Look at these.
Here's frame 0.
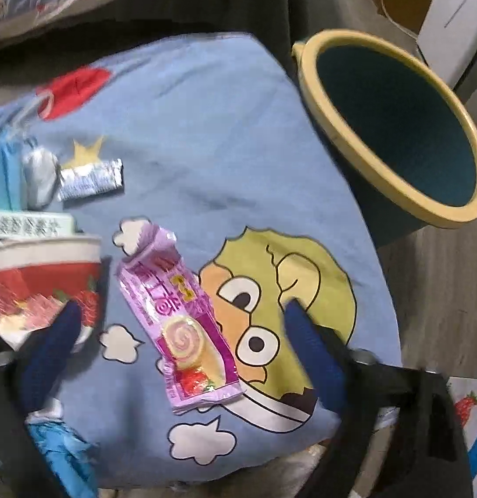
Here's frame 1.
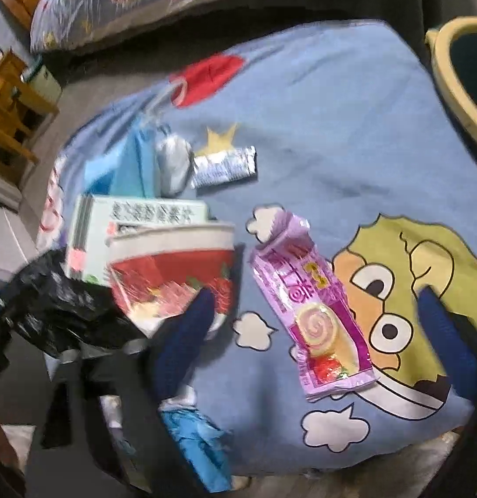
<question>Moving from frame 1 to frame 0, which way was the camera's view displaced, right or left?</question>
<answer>Right</answer>
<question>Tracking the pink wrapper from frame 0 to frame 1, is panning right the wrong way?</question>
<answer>No</answer>
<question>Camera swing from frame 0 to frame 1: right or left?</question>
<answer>Left</answer>
